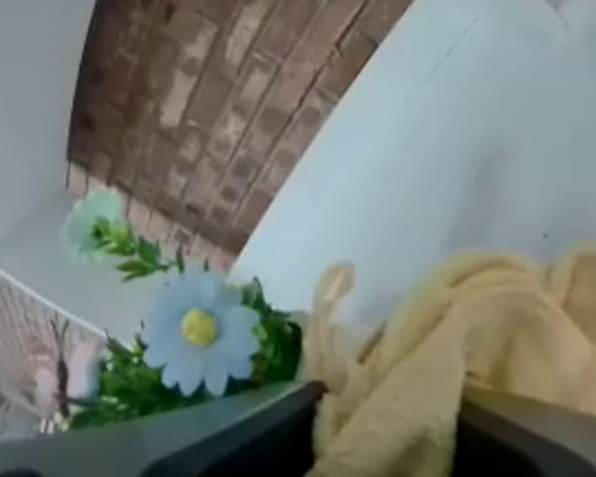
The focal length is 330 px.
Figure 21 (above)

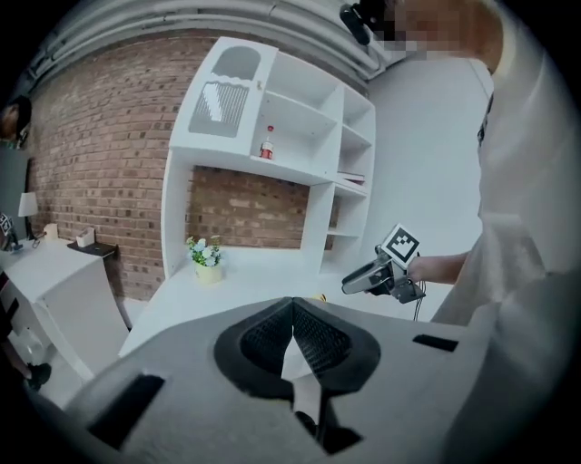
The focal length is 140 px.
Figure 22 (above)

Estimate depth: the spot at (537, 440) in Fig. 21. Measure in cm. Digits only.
5.5

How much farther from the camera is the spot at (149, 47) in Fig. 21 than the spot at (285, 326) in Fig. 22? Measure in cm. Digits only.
44.7

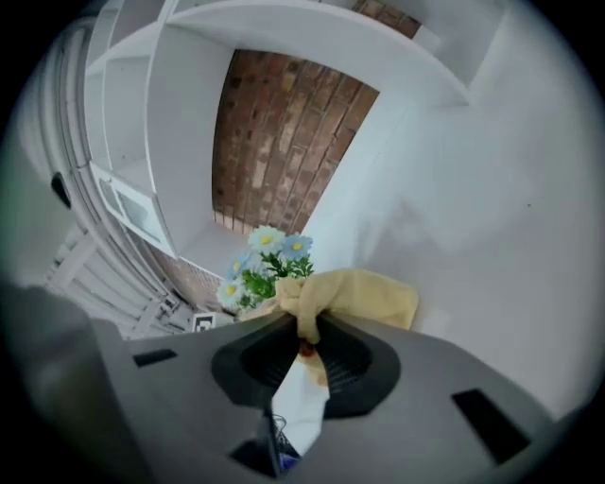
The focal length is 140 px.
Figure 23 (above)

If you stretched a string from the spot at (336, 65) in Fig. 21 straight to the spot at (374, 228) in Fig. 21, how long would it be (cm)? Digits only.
32.3

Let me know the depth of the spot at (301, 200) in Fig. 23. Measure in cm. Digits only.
56.7

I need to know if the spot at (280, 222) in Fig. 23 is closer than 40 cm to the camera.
nope

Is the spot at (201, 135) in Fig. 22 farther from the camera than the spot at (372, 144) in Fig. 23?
yep

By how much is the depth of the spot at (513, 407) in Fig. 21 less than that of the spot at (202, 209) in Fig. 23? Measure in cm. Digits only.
44.2

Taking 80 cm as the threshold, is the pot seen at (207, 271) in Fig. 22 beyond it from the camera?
nope

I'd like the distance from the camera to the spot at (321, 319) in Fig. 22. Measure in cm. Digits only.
7.3

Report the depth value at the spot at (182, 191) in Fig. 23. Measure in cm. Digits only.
36.4

